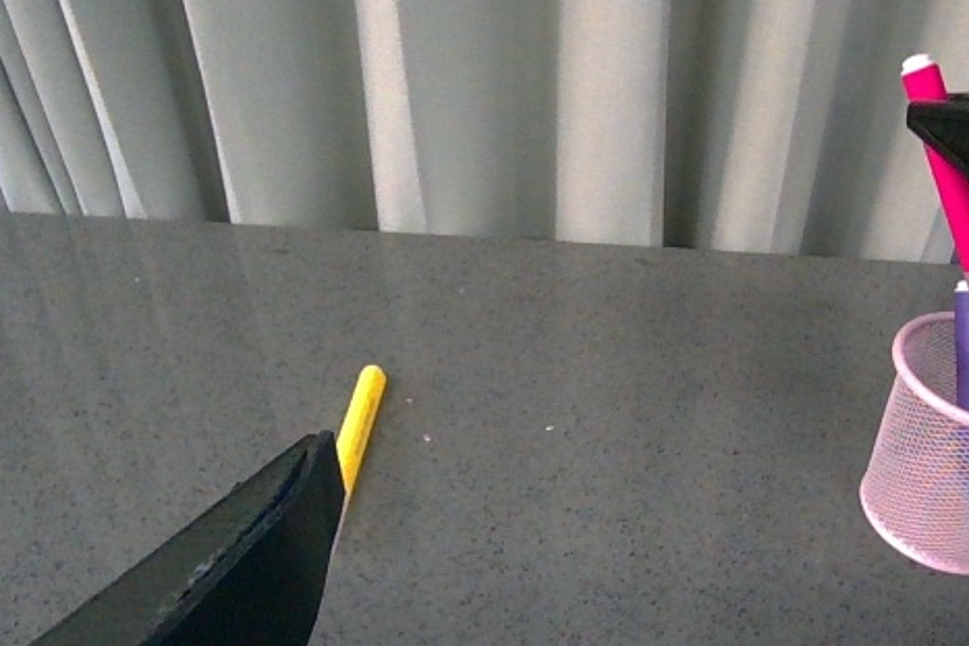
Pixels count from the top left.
- How distant is the pink pen at (x=920, y=77) from the gripper fingertips? In metres, please. Reply in plain English.
- The pink pen at (x=920, y=77) is 0.265m away.
